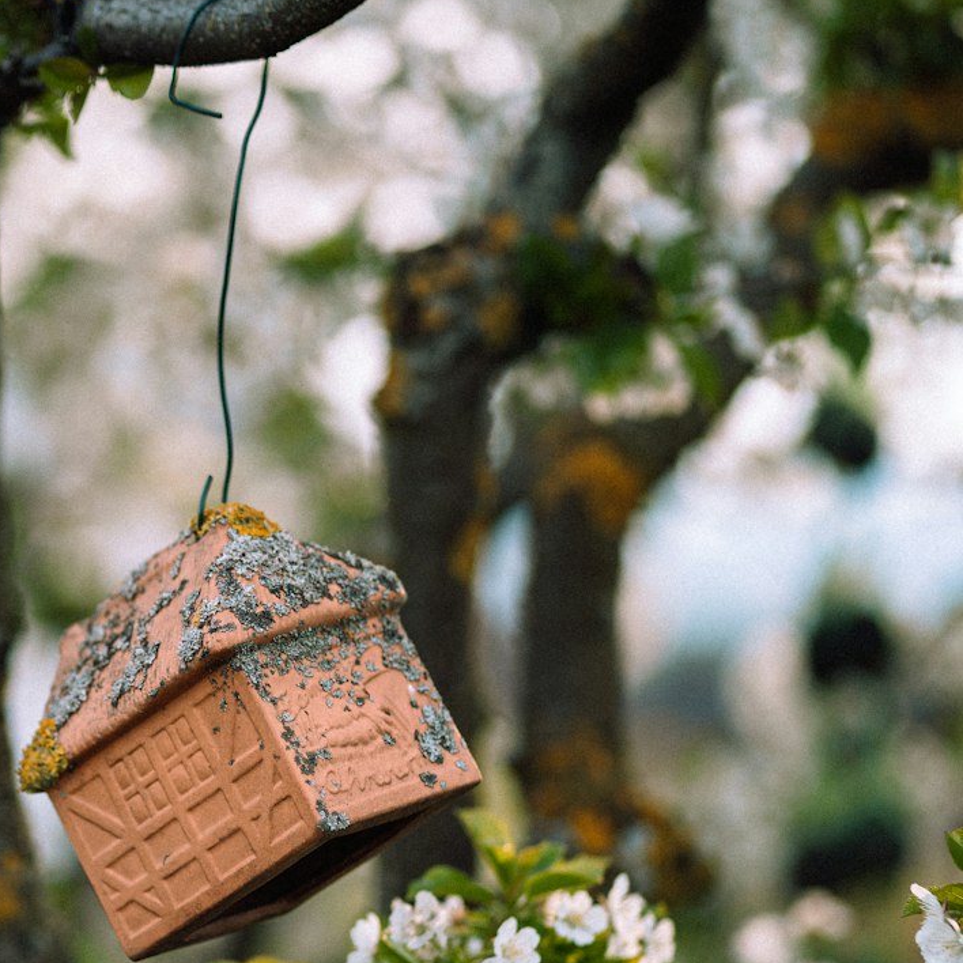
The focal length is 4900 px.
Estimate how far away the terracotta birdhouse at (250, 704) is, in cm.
139.1
